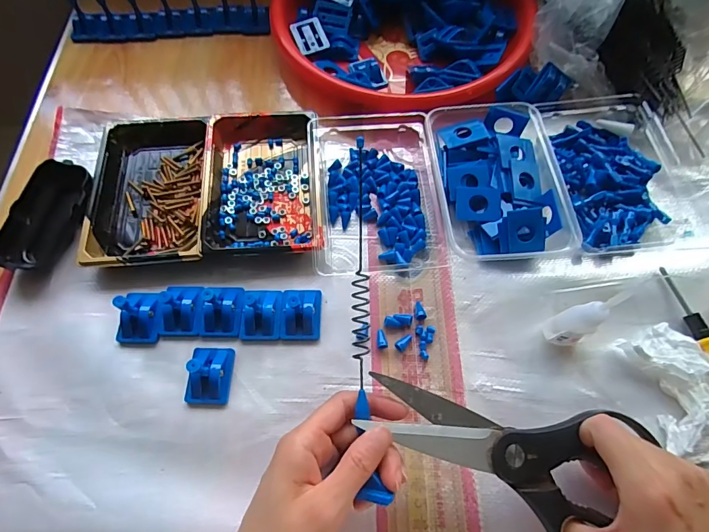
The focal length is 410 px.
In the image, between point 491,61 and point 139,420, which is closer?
point 139,420

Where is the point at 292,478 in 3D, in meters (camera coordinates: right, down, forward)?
(-0.036, 0.121, 0.234)

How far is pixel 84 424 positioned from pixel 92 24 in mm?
482

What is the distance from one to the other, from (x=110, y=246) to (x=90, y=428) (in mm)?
165

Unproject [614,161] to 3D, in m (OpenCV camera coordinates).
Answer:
(0.257, -0.104, 0.408)

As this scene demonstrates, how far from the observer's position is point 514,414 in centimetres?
32.6

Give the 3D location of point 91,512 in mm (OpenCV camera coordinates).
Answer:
(-189, 177, 296)

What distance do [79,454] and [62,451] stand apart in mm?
14

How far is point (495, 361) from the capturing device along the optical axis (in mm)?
346

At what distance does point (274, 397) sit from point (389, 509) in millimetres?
119

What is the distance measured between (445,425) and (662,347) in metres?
0.213

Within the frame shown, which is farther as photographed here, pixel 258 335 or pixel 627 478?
pixel 258 335

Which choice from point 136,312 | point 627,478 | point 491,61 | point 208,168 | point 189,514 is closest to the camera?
point 627,478

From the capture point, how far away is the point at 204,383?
1.065ft

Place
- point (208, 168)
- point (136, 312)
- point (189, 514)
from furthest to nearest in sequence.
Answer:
point (208, 168) > point (136, 312) > point (189, 514)

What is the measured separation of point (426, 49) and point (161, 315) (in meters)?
0.412

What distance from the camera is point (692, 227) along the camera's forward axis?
0.395m

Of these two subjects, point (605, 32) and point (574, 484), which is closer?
point (574, 484)

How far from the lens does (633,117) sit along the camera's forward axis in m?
0.432

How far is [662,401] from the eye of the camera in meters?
0.328

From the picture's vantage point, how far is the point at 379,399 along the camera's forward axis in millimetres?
269

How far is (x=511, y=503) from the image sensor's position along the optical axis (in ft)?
0.998

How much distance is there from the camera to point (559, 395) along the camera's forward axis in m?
0.333
